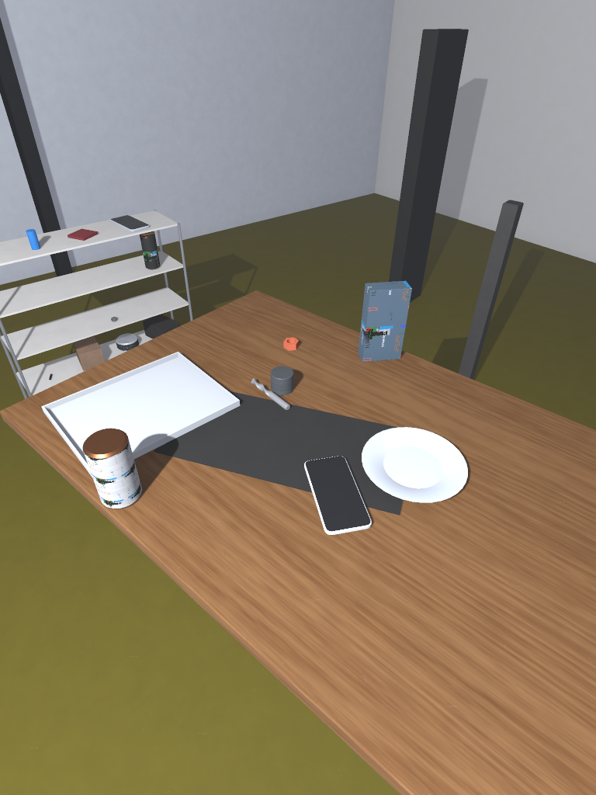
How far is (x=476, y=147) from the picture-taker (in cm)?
387.3

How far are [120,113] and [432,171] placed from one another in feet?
6.523

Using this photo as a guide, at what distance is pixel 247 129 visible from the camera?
144.45 inches

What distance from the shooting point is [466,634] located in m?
0.638

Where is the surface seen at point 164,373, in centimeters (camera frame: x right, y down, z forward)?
(-29.5, -5.2, 108.1)

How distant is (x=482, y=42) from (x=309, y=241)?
73.25 inches

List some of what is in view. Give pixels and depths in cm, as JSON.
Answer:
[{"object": "tray", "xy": [142, 405], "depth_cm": 99.2}]

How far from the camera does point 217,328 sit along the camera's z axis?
1.252 metres

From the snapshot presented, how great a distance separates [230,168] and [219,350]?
3.061 m

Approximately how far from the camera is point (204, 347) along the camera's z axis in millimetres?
1178

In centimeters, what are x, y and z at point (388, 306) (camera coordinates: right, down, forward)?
(19.5, -19.7, 105.6)

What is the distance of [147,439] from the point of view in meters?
0.913

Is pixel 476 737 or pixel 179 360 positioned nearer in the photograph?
pixel 476 737

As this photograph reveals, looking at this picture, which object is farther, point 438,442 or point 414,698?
point 438,442

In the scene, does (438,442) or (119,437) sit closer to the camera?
(119,437)

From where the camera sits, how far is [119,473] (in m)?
0.746

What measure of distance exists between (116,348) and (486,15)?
356.9cm

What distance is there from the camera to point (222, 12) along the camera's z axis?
3.166 meters
